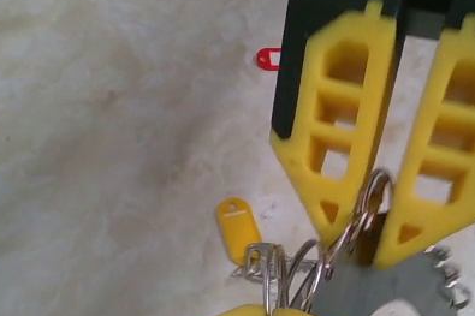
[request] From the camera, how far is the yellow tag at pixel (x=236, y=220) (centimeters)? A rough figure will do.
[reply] 30
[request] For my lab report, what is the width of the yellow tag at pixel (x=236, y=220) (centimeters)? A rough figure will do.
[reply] 2
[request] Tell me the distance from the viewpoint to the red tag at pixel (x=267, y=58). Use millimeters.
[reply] 397
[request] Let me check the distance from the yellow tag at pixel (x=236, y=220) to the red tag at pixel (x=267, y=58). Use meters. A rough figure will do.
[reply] 0.16
